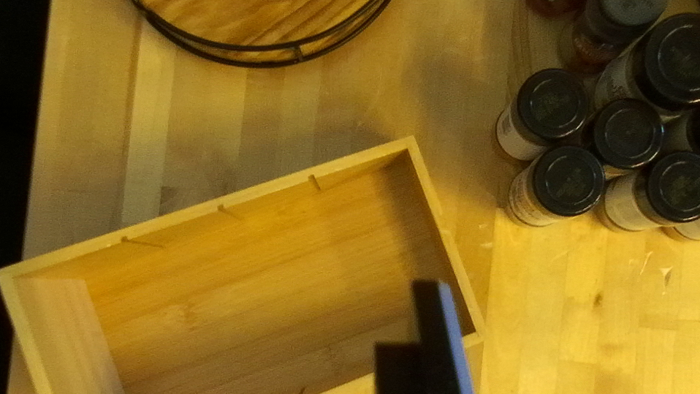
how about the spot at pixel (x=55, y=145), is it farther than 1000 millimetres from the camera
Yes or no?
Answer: No.
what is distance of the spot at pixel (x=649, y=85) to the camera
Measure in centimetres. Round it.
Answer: Approx. 46 centimetres.
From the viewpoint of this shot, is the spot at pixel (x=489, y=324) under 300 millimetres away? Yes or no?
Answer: No.
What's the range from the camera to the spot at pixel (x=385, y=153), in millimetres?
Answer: Approx. 515 millimetres.
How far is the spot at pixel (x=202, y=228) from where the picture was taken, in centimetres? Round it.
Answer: Approx. 54 centimetres.
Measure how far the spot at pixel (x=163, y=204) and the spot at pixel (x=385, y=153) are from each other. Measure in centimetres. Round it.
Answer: Approx. 18 centimetres.
